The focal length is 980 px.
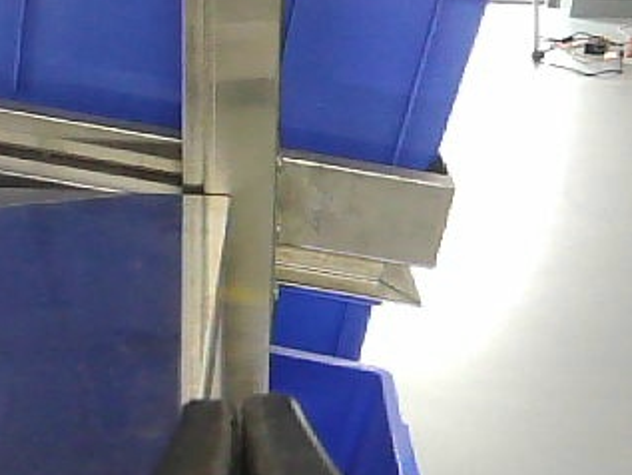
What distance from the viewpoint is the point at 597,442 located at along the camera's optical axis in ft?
5.89

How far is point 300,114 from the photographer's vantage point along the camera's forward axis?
74.1 cm

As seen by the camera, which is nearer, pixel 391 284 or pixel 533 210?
pixel 391 284

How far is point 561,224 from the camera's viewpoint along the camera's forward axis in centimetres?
272.5

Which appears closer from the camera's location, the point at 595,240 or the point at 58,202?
the point at 58,202

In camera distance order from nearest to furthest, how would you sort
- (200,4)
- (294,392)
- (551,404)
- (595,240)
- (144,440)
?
(144,440)
(200,4)
(294,392)
(551,404)
(595,240)

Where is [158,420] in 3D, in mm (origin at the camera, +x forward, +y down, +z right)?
(417, 78, -67)

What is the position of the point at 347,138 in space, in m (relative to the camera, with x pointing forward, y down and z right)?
(0.754, -0.075, 0.024)

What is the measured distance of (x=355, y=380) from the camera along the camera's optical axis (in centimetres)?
124.3

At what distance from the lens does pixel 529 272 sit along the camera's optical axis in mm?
2432

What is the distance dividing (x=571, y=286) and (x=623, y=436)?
61.2cm

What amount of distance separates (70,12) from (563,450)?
1332mm

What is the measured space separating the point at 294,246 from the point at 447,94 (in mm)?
161

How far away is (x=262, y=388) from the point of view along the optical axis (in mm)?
735

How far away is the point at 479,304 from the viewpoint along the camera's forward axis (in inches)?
88.94

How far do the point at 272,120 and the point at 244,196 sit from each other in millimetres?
57

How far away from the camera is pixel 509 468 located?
5.587 ft

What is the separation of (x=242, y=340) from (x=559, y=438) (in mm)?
1223

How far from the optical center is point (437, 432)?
1788 millimetres

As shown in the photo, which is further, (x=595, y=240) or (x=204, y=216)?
(x=595, y=240)

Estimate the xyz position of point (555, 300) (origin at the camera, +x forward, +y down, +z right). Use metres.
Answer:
(2.305, 0.144, 0.542)

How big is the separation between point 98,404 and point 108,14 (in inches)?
14.55

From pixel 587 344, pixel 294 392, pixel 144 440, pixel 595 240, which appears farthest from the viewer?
pixel 595 240
